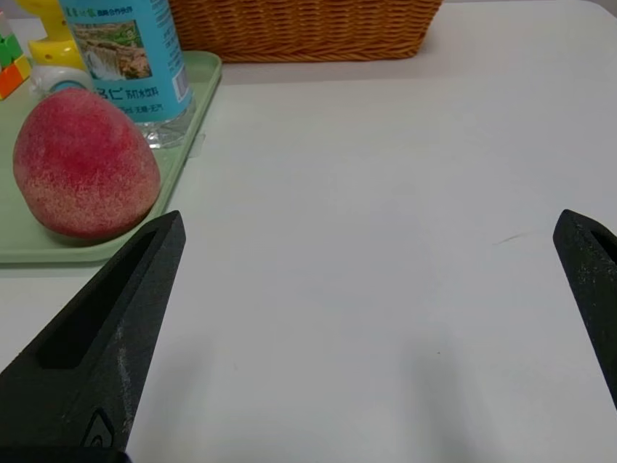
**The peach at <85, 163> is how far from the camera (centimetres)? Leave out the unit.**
22.8

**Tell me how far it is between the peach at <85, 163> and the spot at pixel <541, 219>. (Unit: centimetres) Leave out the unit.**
23.2

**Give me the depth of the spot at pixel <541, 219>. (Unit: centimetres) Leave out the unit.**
24.9

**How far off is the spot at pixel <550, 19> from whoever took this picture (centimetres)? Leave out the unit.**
51.7

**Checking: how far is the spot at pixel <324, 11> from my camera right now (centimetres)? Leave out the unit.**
40.3

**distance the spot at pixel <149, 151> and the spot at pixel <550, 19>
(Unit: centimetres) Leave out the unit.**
47.6

